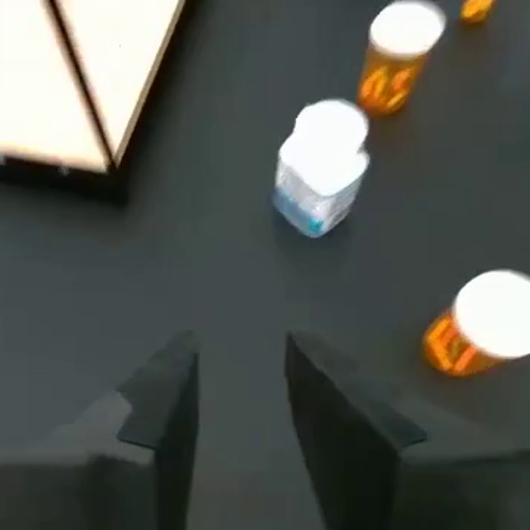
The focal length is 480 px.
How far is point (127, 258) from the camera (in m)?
0.346
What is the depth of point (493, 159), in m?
0.360
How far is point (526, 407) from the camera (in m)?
0.285
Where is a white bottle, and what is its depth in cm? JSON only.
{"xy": [324, 156], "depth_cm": 27.6}
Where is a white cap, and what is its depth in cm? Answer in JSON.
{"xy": [504, 306], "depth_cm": 24.4}
